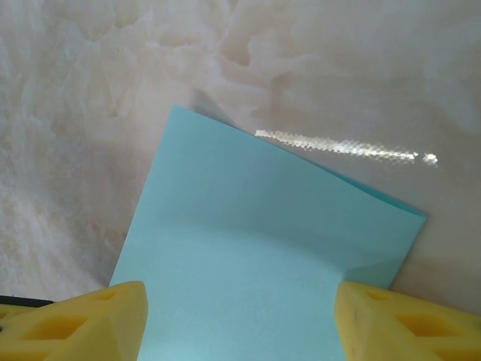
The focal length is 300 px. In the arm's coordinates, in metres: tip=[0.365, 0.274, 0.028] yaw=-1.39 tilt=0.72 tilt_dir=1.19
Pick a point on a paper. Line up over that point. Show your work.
Paper: at (246, 237)
Where the gripper would land: (267, 279)
Gap right in the image ≈ -0.009 m
Gap up in the image ≈ 0.014 m
Image right, in the arm's axes = (cos(yaw), sin(yaw)) = (cos(-1.39), sin(-1.39)) = (0.180, -0.984)
Image up, in the arm's axes = (-sin(yaw), cos(yaw)) = (0.984, 0.180)
Move = gap right × image right + gap up × image up = -0.009 × (0.180, -0.984) + 0.014 × (0.984, 0.180) = (0.012, 0.011) m
New position = tip + move = (0.365, 0.274) + (0.012, 0.011) = (0.377, 0.285) m
Length of the move = √(0.012² + 0.011²) = 0.016 m
Lined up to begin with (within 0.02 m)? 0.016 < 0.02, so yes
